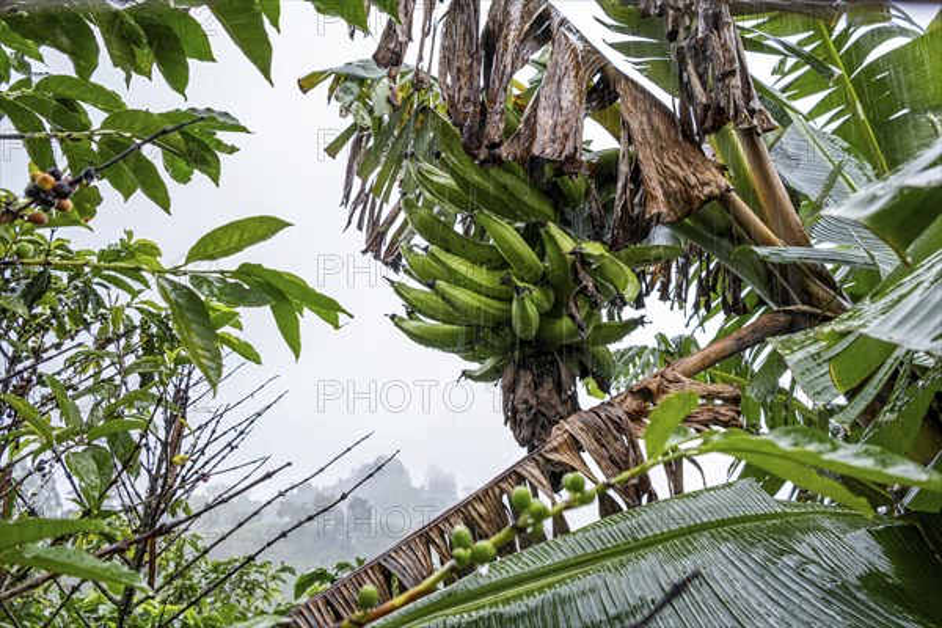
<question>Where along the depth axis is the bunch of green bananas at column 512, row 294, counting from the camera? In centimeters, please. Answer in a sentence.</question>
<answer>Measured from the camera, the bunch of green bananas at column 512, row 294 is 179 centimeters away.</answer>
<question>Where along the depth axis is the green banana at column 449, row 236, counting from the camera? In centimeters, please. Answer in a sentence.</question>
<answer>Measured from the camera, the green banana at column 449, row 236 is 187 centimeters away.</answer>
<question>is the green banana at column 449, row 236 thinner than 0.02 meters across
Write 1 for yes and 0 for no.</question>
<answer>0</answer>
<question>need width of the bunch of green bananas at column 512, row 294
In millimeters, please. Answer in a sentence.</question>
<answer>Width-wise, the bunch of green bananas at column 512, row 294 comes in at 391 millimeters.</answer>
